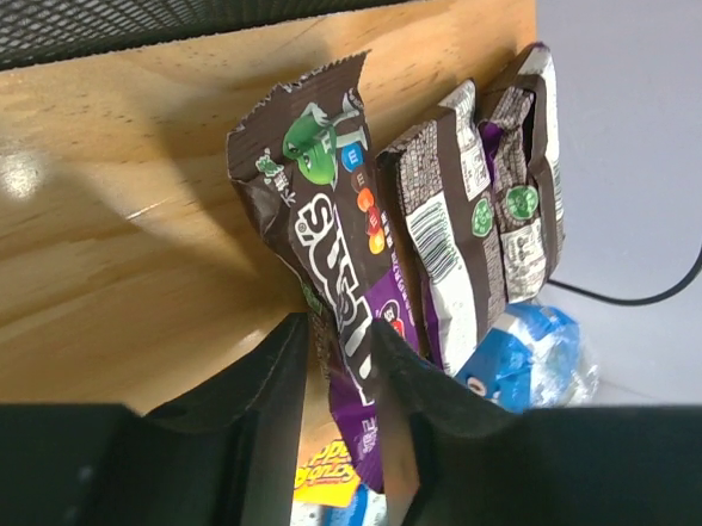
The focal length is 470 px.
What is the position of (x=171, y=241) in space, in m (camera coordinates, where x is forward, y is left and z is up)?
(0.127, 0.049, 0.006)

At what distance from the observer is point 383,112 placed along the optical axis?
0.169 metres

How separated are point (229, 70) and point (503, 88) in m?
0.114

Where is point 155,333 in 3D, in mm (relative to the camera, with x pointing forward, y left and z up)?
(129, 55, -20)

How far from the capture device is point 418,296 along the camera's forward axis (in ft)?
0.634

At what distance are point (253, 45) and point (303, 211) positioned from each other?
51 mm

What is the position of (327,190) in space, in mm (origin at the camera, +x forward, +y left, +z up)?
(131, 7, 20)

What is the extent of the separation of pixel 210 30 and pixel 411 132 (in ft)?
0.237

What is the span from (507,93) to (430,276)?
7.9cm

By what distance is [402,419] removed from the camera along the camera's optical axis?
0.075 metres

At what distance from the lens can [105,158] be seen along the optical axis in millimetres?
112

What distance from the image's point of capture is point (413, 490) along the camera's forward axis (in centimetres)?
6.3

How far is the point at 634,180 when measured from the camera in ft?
1.253

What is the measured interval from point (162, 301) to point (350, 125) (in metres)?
0.074

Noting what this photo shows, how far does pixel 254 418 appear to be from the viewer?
0.069m

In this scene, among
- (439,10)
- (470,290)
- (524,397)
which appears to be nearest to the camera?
(439,10)

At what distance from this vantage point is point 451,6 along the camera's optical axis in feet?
0.593

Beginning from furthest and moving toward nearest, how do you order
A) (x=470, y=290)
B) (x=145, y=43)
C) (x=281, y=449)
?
1. (x=470, y=290)
2. (x=145, y=43)
3. (x=281, y=449)

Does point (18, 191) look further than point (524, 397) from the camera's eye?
No

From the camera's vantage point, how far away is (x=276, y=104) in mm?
115

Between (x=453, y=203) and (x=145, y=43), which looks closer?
(x=145, y=43)

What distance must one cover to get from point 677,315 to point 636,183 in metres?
0.245
